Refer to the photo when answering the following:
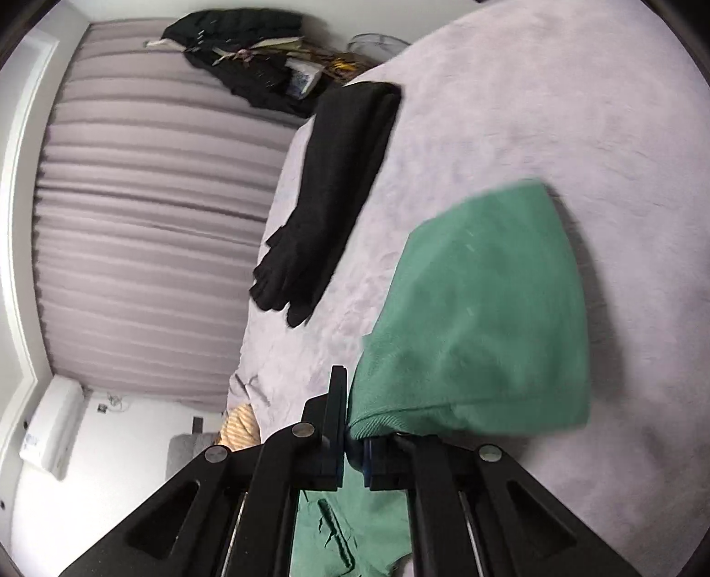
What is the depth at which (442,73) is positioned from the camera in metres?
0.223

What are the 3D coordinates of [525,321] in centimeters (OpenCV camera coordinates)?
(6.5, 1.2, 9.3)

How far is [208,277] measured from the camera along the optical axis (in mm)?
1475

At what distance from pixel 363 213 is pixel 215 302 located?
1.474m

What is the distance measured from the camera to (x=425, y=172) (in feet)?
0.788

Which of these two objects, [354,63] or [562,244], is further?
[354,63]

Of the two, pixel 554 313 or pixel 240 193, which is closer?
pixel 554 313

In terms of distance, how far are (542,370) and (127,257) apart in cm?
180.9

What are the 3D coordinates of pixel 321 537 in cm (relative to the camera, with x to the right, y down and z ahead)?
(-4.8, 37.1, 29.7)

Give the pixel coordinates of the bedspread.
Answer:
[586,128]

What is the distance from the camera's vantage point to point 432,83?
0.778 feet

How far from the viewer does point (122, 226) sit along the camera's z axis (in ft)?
3.826

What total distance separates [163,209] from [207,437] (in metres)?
1.440

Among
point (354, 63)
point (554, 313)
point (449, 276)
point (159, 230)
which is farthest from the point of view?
point (159, 230)

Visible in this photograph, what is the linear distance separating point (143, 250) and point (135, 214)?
0.218 m

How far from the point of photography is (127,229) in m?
1.185

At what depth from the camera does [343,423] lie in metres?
0.081

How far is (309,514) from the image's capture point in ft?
1.138
